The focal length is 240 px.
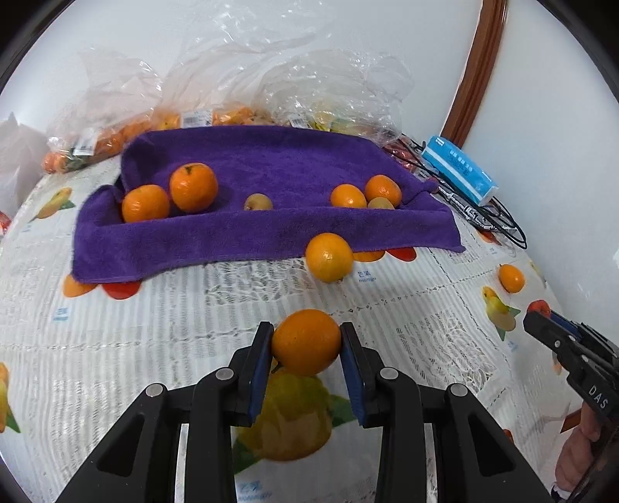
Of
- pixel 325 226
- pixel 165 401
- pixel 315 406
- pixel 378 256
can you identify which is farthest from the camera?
pixel 378 256

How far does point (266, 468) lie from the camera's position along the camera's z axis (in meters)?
0.083

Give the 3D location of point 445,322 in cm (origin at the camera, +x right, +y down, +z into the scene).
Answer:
(11.8, 4.5, 17.3)

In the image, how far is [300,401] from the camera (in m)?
0.114

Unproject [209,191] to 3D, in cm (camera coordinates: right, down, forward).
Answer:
(-7.9, -6.3, 17.7)

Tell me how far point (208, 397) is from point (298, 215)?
0.419 feet

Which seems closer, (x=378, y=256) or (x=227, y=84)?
(x=378, y=256)

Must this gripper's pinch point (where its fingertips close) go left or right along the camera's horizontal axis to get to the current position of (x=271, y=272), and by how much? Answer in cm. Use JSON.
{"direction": "left", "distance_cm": 2.4}

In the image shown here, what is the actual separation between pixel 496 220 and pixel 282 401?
1.539 ft

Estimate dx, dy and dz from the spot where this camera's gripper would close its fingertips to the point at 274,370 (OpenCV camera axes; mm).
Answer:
(-17, 22, -7)

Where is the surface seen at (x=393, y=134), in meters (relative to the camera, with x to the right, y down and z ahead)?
(0.138, -0.211, 0.314)

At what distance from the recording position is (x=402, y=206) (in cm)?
26.3

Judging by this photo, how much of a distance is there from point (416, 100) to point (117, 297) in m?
0.706

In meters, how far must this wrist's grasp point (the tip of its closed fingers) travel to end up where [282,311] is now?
0.026

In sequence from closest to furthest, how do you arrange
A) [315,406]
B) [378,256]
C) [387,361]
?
[315,406]
[387,361]
[378,256]

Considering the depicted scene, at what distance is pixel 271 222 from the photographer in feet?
0.510

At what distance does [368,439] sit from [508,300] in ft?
0.825

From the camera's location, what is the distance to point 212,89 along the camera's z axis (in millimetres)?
253

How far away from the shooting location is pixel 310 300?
0.161 m

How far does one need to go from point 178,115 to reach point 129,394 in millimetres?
379

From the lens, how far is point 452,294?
197 mm

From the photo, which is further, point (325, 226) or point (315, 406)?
point (325, 226)

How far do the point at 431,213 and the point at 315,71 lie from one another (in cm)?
24.7

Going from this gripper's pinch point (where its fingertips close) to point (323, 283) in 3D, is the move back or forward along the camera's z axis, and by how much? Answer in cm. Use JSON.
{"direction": "forward", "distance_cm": 4.3}

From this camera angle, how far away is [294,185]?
0.810ft

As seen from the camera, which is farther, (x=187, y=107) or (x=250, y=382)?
(x=187, y=107)

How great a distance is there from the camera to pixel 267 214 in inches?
6.03
